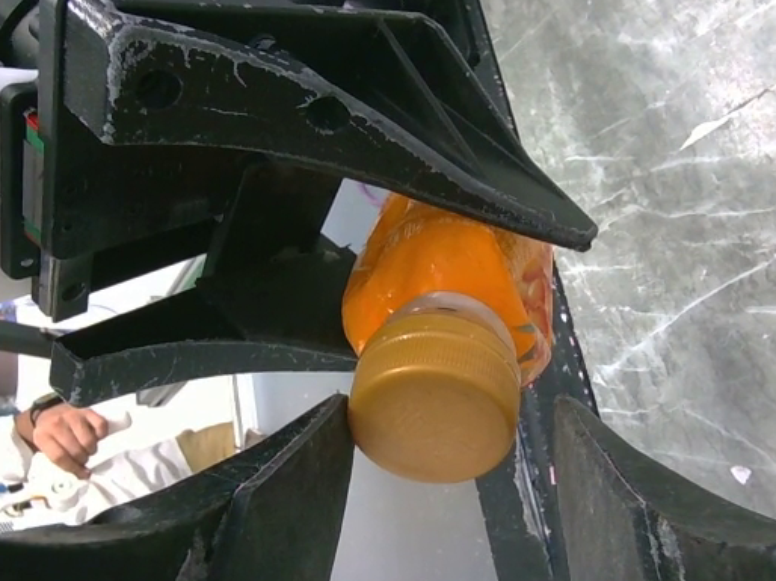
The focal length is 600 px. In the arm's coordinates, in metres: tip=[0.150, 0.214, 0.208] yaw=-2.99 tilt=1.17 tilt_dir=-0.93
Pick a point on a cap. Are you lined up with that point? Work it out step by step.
Cap: at (434, 400)
Going straight down, the gripper lands at: (451, 408)
Error right in the picture ≈ 0.013 m, after correcting for the viewing angle (in raw pixels, the point is left of the landing spot)
Error up in the picture ≈ 0.003 m
Picture right, in the arm's axes = (cos(yaw), sin(yaw)) = (cos(-2.99), sin(-2.99)) = (-0.989, -0.151)
Picture up, in the arm's axes = (-sin(yaw), cos(yaw)) = (0.151, -0.989)
Move = error right × picture right + error up × picture up = 0.013 × (-0.989, -0.151) + 0.003 × (0.151, -0.989) = (-0.012, -0.005) m
Goal = tip + move = (0.150, 0.214) + (-0.012, -0.005) = (0.138, 0.209) m
Distance to move = √((-0.012)² + (-0.005)²) = 0.013 m
Lined up (within 0.02 m)? 0.013 < 0.02, so yes
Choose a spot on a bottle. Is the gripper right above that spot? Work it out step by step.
Bottle: at (440, 264)
Going straight down, the gripper lands at: (451, 408)
Error right in the picture ≈ 0.001 m
Error up in the picture ≈ 0.036 m
Picture right, in the arm's axes = (cos(yaw), sin(yaw)) = (cos(-2.99), sin(-2.99)) = (-0.989, -0.151)
Picture up, in the arm's axes = (-sin(yaw), cos(yaw)) = (0.151, -0.989)
Move = error right × picture right + error up × picture up = 0.001 × (-0.989, -0.151) + 0.036 × (0.151, -0.989) = (0.004, -0.036) m
Goal = tip + move = (0.150, 0.214) + (0.004, -0.036) = (0.154, 0.178) m
Distance to move = √(0.004² + (-0.036)²) = 0.036 m
Lined up (within 0.02 m)? 0.036 ≥ 0.02, so no
